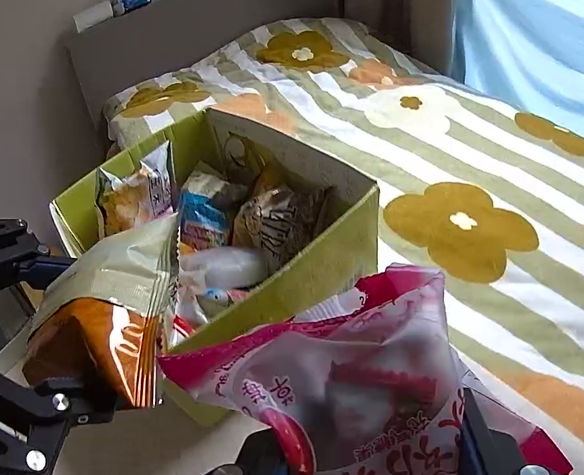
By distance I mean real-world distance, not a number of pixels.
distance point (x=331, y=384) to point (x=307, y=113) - 107.1 cm.
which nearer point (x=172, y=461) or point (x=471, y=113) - Point (x=172, y=461).
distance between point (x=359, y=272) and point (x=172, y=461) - 25.2 cm.
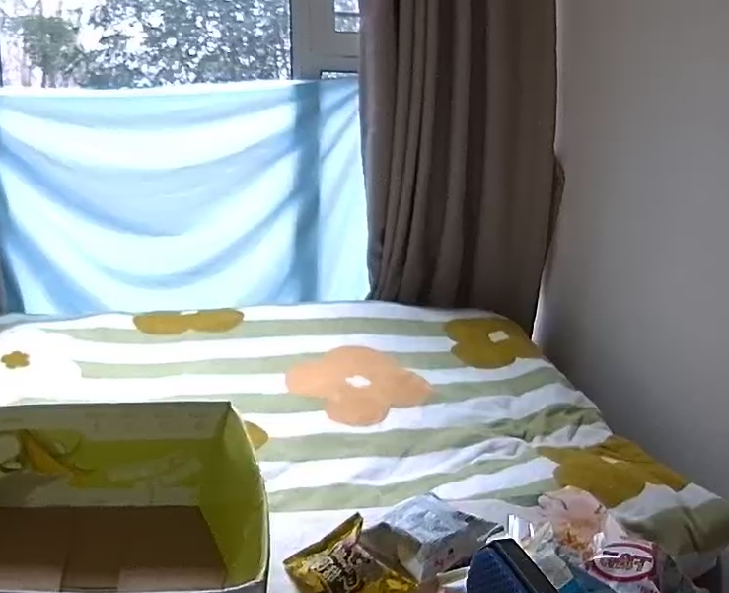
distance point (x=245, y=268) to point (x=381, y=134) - 56.3 cm.
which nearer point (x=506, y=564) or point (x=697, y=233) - Point (x=506, y=564).
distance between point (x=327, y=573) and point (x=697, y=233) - 98.7 cm.
